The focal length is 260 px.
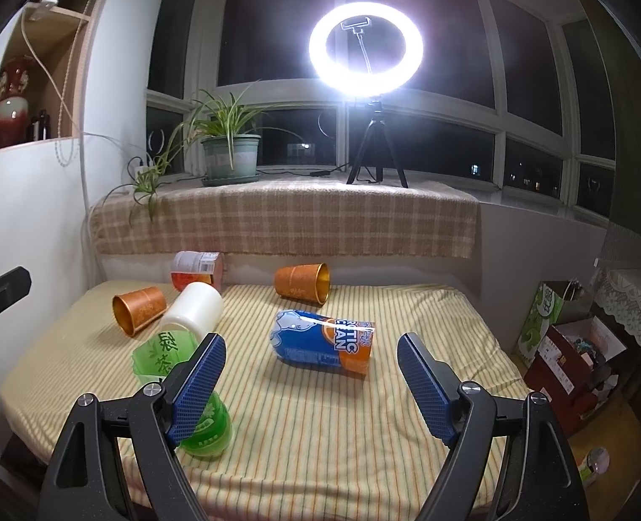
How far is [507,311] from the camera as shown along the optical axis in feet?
1.887

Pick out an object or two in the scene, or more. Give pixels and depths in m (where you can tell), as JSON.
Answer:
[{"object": "green bag", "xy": [545, 323]}, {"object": "white cup", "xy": [193, 309], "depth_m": 0.312}, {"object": "green cup", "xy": [211, 429], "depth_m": 0.163}, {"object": "orange cup", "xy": [138, 310], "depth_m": 0.326}]

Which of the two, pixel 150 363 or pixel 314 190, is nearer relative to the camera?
pixel 150 363

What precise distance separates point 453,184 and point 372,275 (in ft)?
3.139

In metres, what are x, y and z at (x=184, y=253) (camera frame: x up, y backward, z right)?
(0.015, -0.449, -0.258)

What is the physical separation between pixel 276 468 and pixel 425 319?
0.310 meters

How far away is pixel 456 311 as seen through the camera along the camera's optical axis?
41.2 centimetres

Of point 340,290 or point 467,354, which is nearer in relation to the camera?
point 467,354

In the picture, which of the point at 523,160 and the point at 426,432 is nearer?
the point at 426,432

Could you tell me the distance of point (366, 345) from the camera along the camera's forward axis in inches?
10.71

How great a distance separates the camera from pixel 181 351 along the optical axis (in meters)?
0.188

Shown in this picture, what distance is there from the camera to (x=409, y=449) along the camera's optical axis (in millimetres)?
192

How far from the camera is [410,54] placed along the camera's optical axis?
1.310 feet

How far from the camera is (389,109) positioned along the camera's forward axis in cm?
103.9

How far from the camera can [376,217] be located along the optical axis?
18.76 inches

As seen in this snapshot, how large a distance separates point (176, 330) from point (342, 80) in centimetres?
56.6

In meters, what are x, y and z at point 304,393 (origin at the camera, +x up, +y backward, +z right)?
(-0.151, -0.268, -0.017)

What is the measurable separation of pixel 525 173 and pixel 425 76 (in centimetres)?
80.5
